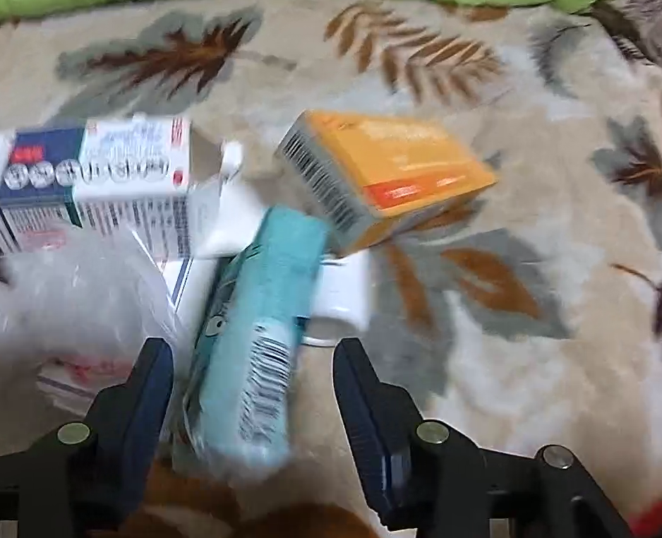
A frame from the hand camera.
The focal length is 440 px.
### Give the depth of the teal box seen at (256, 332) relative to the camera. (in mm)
111 millimetres.

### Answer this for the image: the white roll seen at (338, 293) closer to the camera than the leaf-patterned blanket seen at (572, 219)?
Yes.

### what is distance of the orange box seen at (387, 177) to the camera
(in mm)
140 millimetres.

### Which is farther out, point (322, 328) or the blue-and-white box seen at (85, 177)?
Point (322, 328).

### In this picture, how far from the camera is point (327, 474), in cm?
13.2 centimetres.

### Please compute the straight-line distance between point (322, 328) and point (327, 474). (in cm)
5.0 centimetres.

